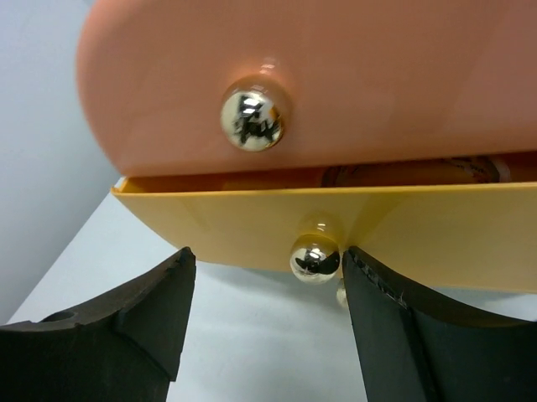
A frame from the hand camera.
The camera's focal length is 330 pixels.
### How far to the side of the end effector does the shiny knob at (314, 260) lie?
19mm right

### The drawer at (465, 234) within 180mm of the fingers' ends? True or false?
true

